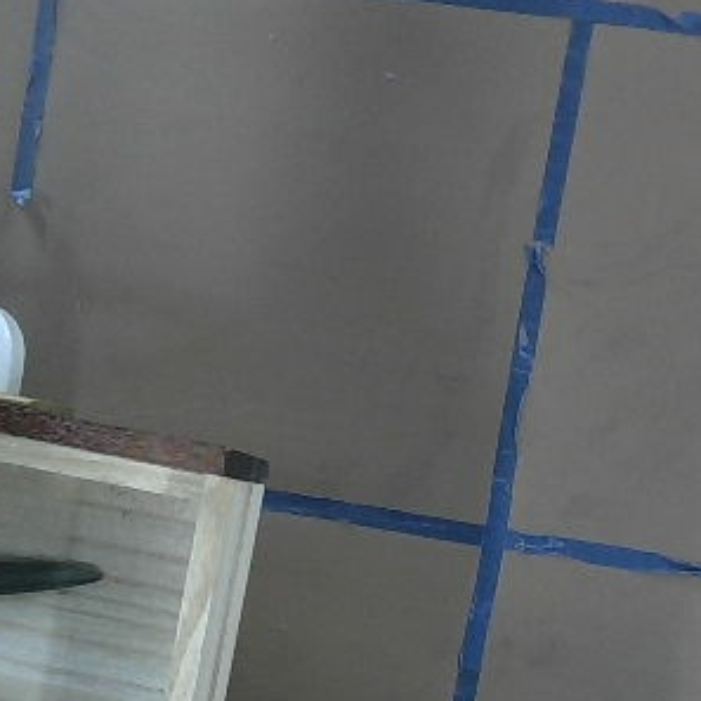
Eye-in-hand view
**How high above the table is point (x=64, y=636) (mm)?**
128

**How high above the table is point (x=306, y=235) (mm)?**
0

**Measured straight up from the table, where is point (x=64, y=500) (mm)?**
128

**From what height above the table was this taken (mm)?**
507

